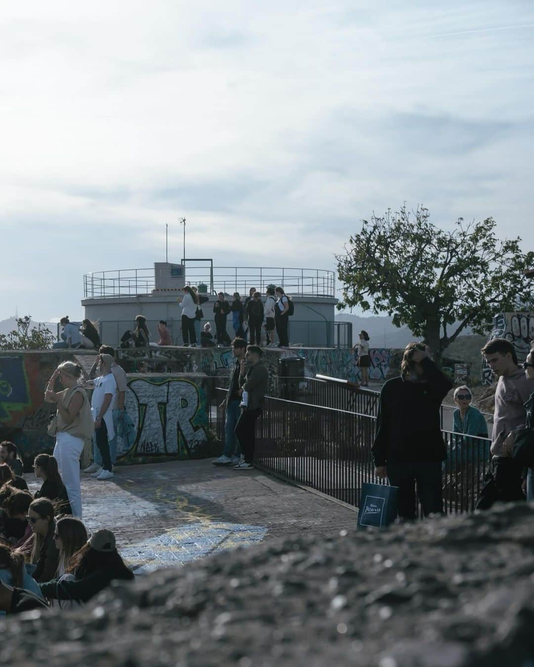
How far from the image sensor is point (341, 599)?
151cm

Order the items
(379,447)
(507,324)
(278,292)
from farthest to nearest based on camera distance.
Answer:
(507,324) > (278,292) > (379,447)

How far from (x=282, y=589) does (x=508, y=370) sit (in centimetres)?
467

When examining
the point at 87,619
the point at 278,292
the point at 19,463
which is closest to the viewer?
the point at 87,619

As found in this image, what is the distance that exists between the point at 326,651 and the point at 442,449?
514 centimetres

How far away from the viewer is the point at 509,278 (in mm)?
42406

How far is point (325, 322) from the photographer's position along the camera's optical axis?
41.2 meters

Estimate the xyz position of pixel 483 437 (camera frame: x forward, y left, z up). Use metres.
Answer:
(7.27, -1.80, -0.87)

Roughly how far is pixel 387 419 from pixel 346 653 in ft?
16.9

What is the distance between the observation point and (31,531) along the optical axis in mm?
6945

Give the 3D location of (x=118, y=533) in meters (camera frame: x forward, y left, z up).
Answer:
(8.49, 1.44, -1.94)

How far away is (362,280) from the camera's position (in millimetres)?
42938

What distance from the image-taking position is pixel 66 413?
8234mm

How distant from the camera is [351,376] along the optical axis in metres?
33.6

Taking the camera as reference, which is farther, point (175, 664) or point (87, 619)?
point (87, 619)

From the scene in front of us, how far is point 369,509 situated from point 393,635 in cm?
501

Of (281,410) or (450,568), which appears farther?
(281,410)

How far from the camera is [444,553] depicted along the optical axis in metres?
1.70

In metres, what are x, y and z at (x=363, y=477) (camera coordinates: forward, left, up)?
(9.17, -1.01, -1.50)

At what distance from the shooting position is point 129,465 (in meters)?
14.0

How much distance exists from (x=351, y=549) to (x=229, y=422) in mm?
10718

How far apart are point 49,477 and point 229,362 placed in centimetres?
1902
